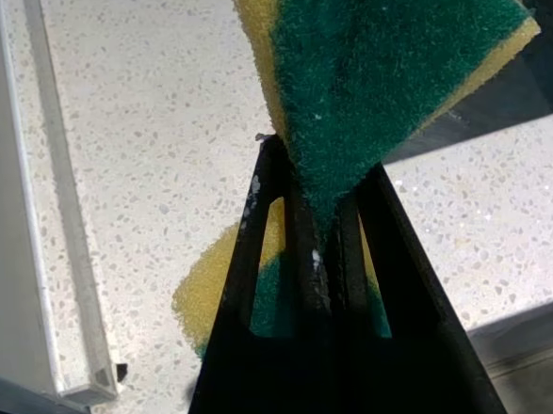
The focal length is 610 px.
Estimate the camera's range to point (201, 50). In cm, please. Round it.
39 cm.
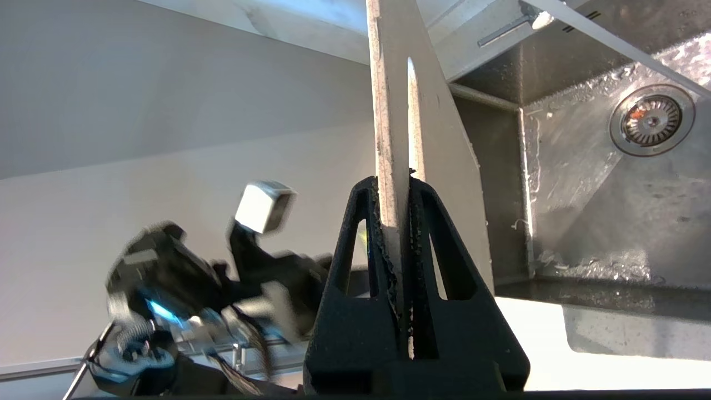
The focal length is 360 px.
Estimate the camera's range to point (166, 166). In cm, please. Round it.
60 cm.
